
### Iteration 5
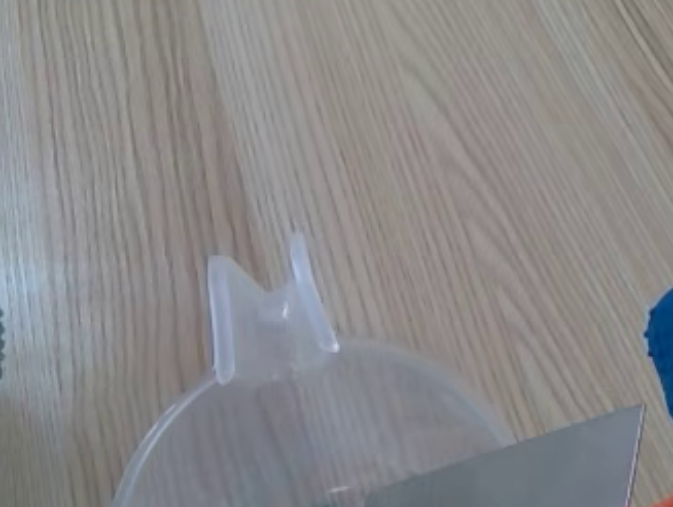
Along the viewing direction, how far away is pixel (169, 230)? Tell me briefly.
12.8in.

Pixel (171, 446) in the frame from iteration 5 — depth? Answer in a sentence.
Pixel (171, 446) in the frame from iteration 5 sits about 7.5in away.


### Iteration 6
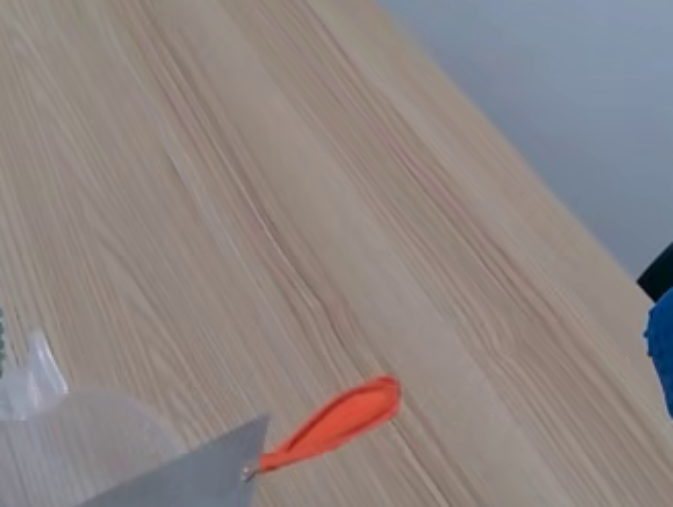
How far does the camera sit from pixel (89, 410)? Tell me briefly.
12.6in.


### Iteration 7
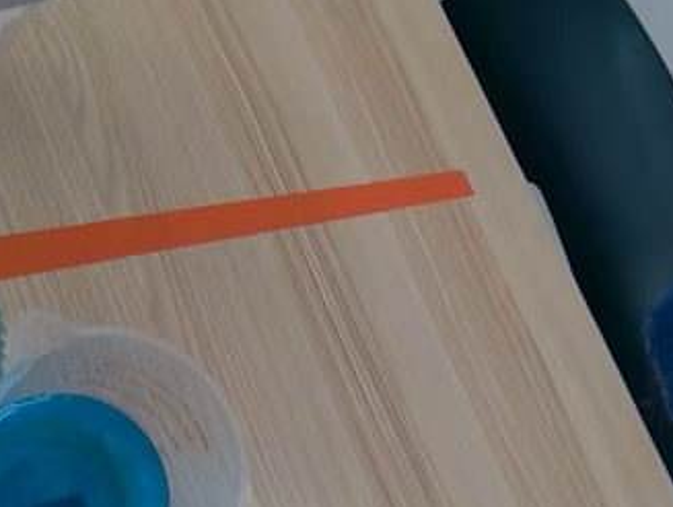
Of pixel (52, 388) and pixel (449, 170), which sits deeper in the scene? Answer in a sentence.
That's pixel (449, 170).

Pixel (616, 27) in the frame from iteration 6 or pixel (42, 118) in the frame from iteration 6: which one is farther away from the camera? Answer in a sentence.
Pixel (616, 27) in the frame from iteration 6 is further away.

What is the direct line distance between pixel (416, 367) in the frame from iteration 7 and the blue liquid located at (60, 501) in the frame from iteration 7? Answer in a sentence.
I'd say 8.5in.

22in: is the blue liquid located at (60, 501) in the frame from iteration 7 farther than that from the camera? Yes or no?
No

